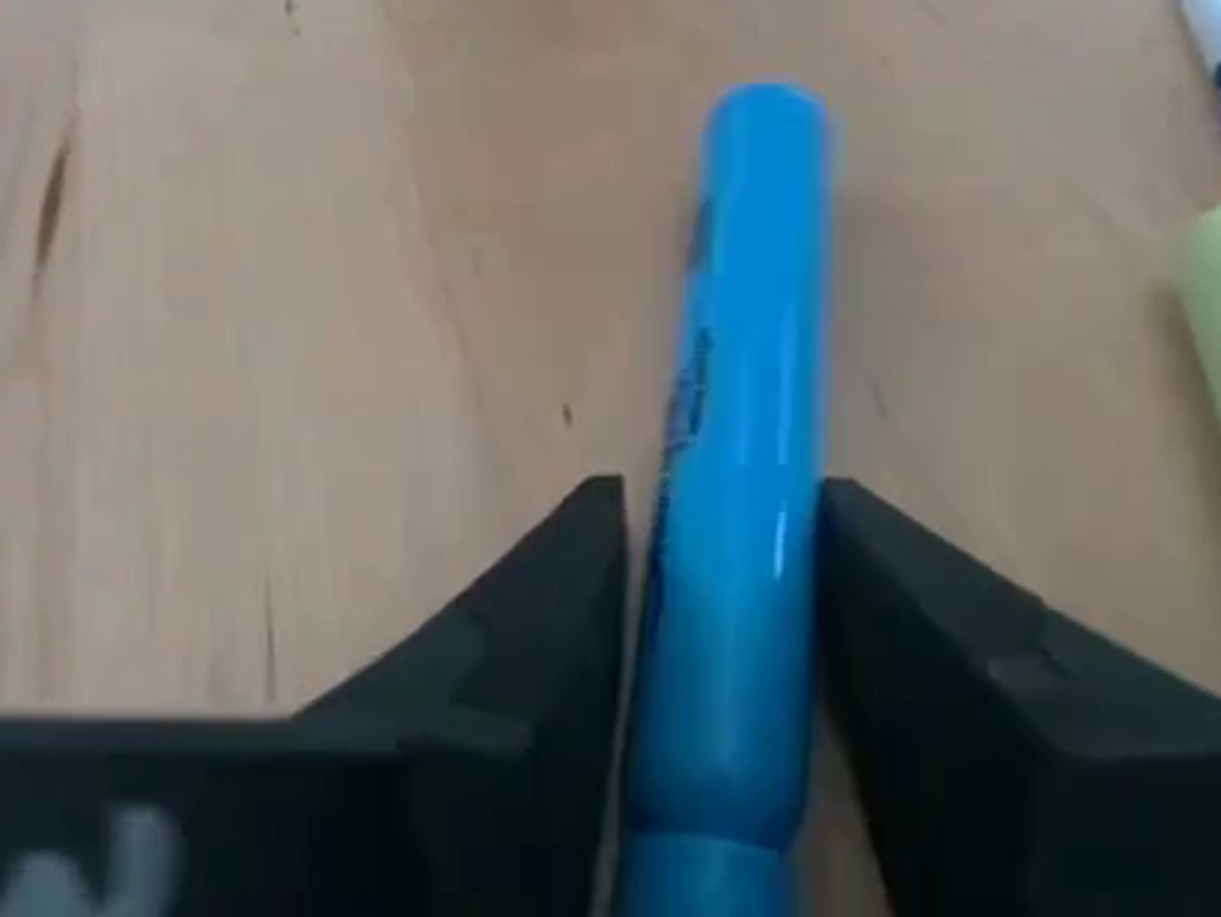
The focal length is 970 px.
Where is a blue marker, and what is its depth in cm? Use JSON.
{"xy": [740, 412], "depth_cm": 9.8}
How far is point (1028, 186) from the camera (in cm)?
13.7
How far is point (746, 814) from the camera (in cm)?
8.0
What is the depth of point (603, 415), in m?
0.11
